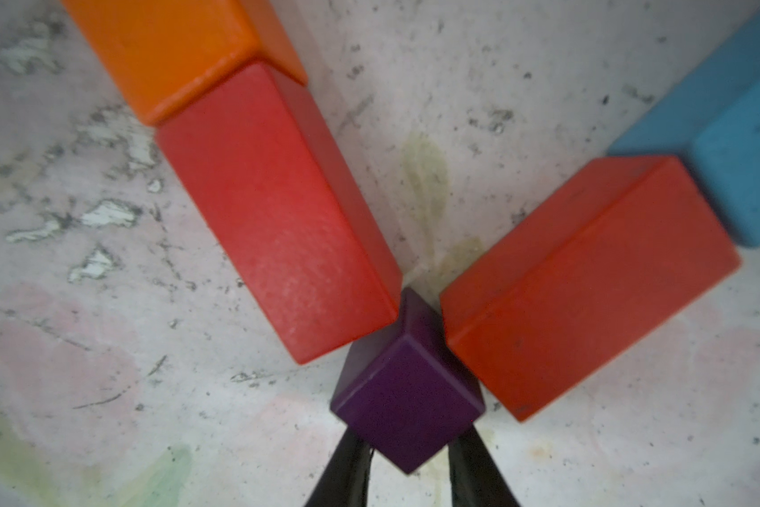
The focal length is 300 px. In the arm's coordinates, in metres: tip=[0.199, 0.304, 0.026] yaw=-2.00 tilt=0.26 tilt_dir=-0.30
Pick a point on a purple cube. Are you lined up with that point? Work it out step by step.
Purple cube: pixel (406, 402)
Spot straight below the gripper: (408, 425)
Error right in the image ≈ 0.000 m
Error up in the image ≈ 0.020 m
Image right, in the arm's axes = (cos(yaw), sin(yaw)) = (cos(-2.00), sin(-2.00)) = (-0.416, -0.909)
Image up, in the arm's axes = (-sin(yaw), cos(yaw)) = (0.909, -0.416)
Move = error right × image right + error up × image up = 0.000 × (-0.416, -0.909) + 0.020 × (0.909, -0.416) = (0.018, -0.008) m
New position = tip + move = (0.199, 0.304) + (0.018, -0.008) = (0.217, 0.296) m
Distance to move = √(0.018² + (-0.008)²) = 0.01970 m
Lined up (within 0.02 m)? 0.01970 < 0.02, so yes
